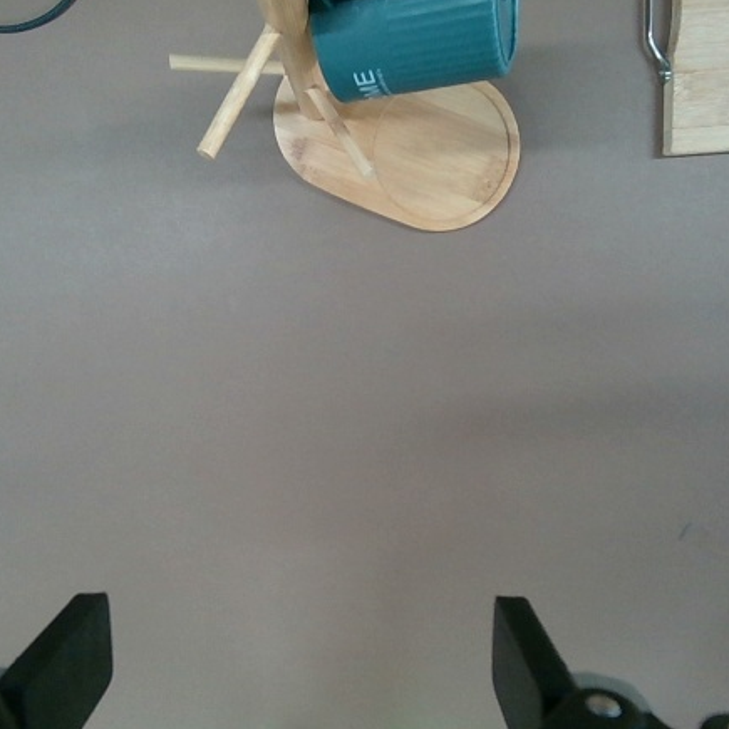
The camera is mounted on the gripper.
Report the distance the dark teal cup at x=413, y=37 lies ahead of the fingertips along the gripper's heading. around 0.187 m
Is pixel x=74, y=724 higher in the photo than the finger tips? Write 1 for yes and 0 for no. 0
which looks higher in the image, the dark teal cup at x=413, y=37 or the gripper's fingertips the dark teal cup at x=413, y=37
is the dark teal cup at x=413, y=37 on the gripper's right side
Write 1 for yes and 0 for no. 1
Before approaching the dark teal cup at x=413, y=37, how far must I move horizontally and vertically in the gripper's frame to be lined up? right: 0.046 m, up: 0.227 m
